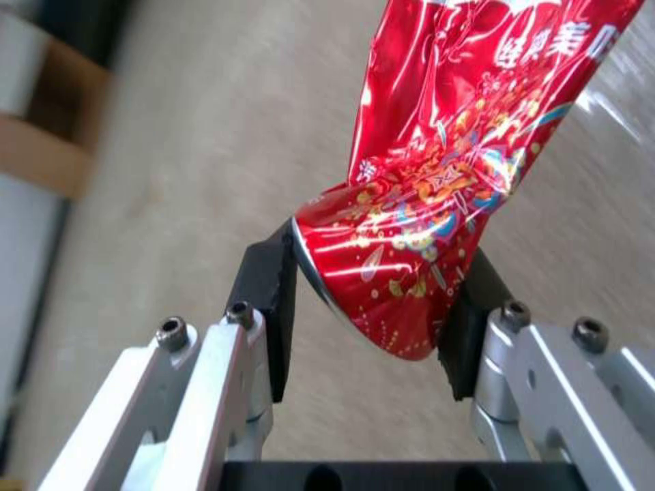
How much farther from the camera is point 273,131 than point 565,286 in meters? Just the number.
0.281
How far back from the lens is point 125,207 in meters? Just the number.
1.018
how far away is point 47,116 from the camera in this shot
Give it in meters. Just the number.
1.400
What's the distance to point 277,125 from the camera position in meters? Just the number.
0.468
